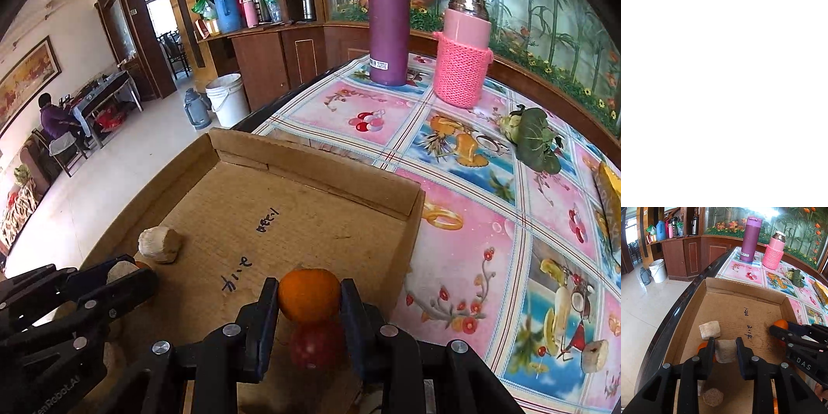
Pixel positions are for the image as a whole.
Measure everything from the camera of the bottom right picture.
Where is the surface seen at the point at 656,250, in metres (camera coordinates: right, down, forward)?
(-1.263, -1.129, 1.237)

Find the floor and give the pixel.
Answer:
(622, 310)

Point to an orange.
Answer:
(700, 347)

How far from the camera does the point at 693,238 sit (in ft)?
3.232

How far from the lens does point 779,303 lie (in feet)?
0.728

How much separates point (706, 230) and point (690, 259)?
481 millimetres

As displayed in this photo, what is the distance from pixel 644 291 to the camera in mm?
1286

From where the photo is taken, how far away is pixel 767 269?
1.238ft

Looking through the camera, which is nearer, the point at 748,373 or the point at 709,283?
the point at 748,373

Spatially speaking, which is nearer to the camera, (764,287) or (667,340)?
(667,340)

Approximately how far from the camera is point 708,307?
20.2 centimetres

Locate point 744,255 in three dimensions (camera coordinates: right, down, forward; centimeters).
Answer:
(8.6, -24.4, 37.4)

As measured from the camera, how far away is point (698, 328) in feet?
0.554

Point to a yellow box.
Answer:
(826, 296)

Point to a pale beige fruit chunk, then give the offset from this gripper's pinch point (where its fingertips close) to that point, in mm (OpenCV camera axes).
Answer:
(725, 351), offset (0, 11, -15)

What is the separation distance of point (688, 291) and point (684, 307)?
0.057 meters

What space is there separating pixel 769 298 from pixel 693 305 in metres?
0.172

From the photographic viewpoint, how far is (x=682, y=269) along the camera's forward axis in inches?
51.07

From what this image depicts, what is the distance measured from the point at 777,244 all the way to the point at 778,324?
1.145ft

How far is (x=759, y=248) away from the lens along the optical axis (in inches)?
38.50

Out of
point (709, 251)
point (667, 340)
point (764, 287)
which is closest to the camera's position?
point (667, 340)

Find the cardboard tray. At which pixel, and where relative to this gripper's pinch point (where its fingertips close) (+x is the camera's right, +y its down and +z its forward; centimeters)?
[742, 289], offset (3.9, -8.7, 9.0)
